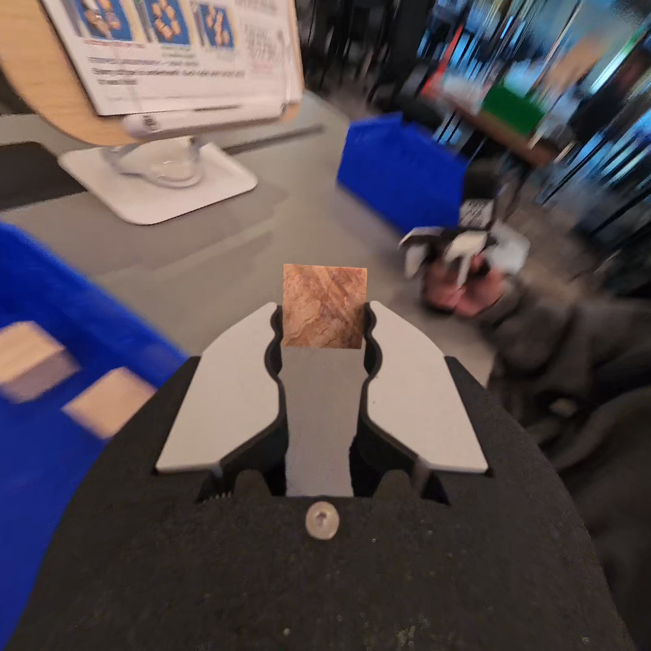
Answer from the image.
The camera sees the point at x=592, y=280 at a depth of 259.2 centimetres.
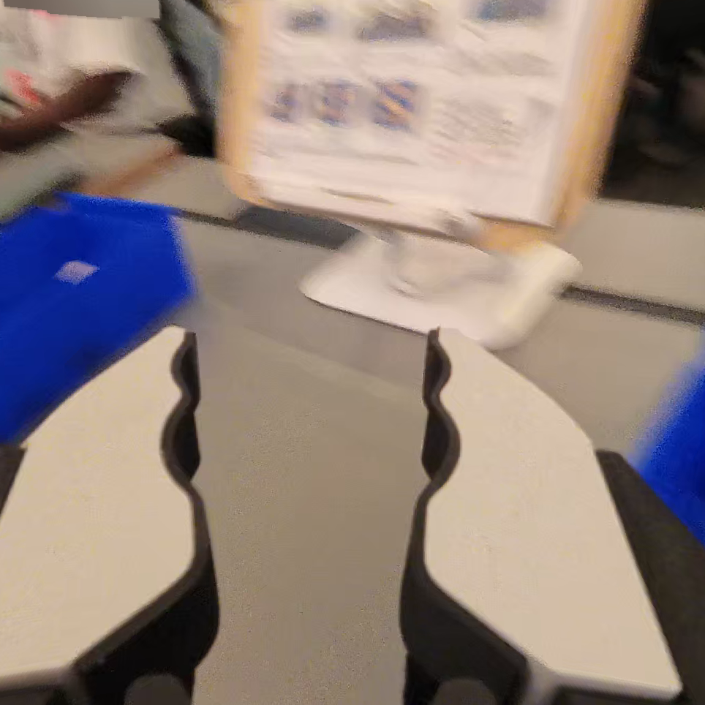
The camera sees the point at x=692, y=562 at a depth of 7.6 centimetres.
